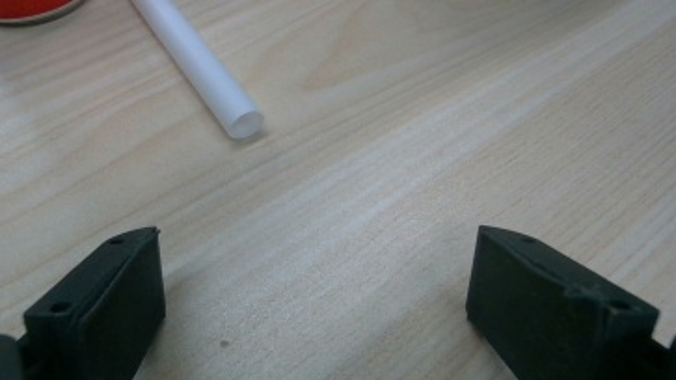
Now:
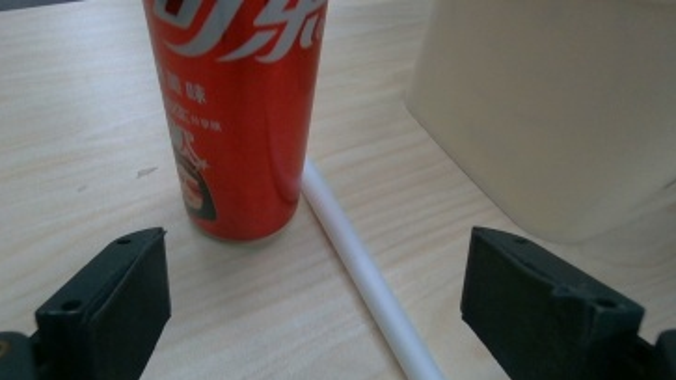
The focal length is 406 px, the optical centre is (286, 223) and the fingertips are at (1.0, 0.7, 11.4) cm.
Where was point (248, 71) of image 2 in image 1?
out of view
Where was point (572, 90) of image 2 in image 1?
out of view
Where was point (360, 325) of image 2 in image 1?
[167, 80]
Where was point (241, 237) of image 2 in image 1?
[23, 13]
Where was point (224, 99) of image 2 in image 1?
out of view
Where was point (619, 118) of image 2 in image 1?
out of view
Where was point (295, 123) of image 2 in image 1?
out of view
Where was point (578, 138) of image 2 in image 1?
out of view
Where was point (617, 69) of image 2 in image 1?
out of view
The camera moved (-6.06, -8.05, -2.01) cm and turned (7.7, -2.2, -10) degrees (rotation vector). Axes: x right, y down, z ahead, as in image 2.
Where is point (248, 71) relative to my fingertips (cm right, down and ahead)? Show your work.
Match in image 1: out of view, so can't triangulate
Estimated depth: about 11.8 cm
Right of the camera = (x - centre x) * depth / focal length = (248 - 286) * 11.8 / 406 = -1.1 cm
Down from the camera = (y - centre y) * depth / focal length = (71 - 223) * 11.8 / 406 = -4.4 cm
Offset = (right, down, depth) - fingertips = (-1.1, -4.4, 11.8) - (1.0, 0.7, 11.4) = (-2.1, -5.1, 0.4) cm
Is that point where the fingertips would close? no
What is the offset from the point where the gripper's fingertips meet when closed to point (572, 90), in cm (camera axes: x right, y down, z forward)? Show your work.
Match in image 1: out of view, so can't triangulate
Estimated depth: about 16.2 cm
Right of the camera = (x - centre x) * depth / focal length = (572 - 286) * 16.2 / 406 = 11.4 cm
Down from the camera = (y - centre y) * depth / focal length = (90 - 223) * 16.2 / 406 = -5.3 cm
Offset = (right, down, depth) - fingertips = (11.4, -5.3, 16.2) - (1.0, 0.7, 11.4) = (10.4, -6.0, 4.8) cm
Is that point where the fingertips would close? no
